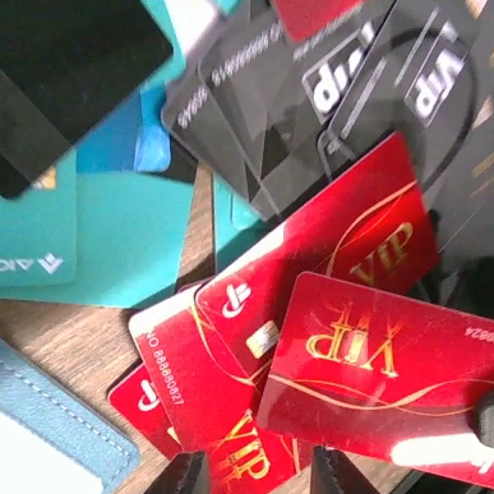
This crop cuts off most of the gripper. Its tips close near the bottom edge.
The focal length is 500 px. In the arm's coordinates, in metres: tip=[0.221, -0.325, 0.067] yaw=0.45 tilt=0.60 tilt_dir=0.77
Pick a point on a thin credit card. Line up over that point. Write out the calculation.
Thin credit card: at (208, 396)
Where the gripper would land: (151, 380)
Error right in the picture ≈ 0.018 m
Error up in the picture ≈ -0.010 m
Picture right, in the arm's axes = (cos(yaw), sin(yaw)) = (cos(0.45), sin(0.45)) = (0.900, 0.435)
Picture up, in the arm's axes = (-sin(yaw), cos(yaw)) = (-0.435, 0.900)
Move = error right × picture right + error up × picture up = 0.018 × (0.900, 0.435) + (-0.010) × (-0.435, 0.900) = (0.021, -0.001) m
Goal = tip + move = (0.221, -0.325) + (0.021, -0.001) = (0.242, -0.326) m
Length of the move = √(0.021² + (-0.001)²) = 0.021 m
Lined up before the move (within 0.02 m)? 0.021 ≥ 0.02, so no
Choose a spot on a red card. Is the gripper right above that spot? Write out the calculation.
Red card: at (378, 375)
Where the gripper would land: (151, 380)
Error right in the picture ≈ 0.062 m
Error up in the picture ≈ -0.005 m
Picture right, in the arm's axes = (cos(yaw), sin(yaw)) = (cos(0.45), sin(0.45)) = (0.900, 0.435)
Picture up, in the arm's axes = (-sin(yaw), cos(yaw)) = (-0.435, 0.900)
Move = error right × picture right + error up × picture up = 0.062 × (0.900, 0.435) + (-0.005) × (-0.435, 0.900) = (0.058, 0.022) m
Goal = tip + move = (0.221, -0.325) + (0.058, 0.022) = (0.279, -0.303) m
Length of the move = √(0.058² + 0.022²) = 0.062 m
Lined up (within 0.02 m)? 0.062 ≥ 0.02, so no
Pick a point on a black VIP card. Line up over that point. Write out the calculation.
Black VIP card: at (24, 69)
Where the gripper would land: (151, 380)
Error right in the picture ≈ -0.024 m
Error up in the picture ≈ 0.079 m
Picture right, in the arm's axes = (cos(yaw), sin(yaw)) = (cos(0.45), sin(0.45)) = (0.900, 0.435)
Picture up, in the arm's axes = (-sin(yaw), cos(yaw)) = (-0.435, 0.900)
Move = error right × picture right + error up × picture up = -0.024 × (0.900, 0.435) + 0.079 × (-0.435, 0.900) = (-0.056, 0.061) m
Goal = tip + move = (0.221, -0.325) + (-0.056, 0.061) = (0.165, -0.264) m
Length of the move = √((-0.056)² + 0.061²) = 0.083 m
Lined up before the move (within 0.02 m)? 0.083 ≥ 0.02, so no
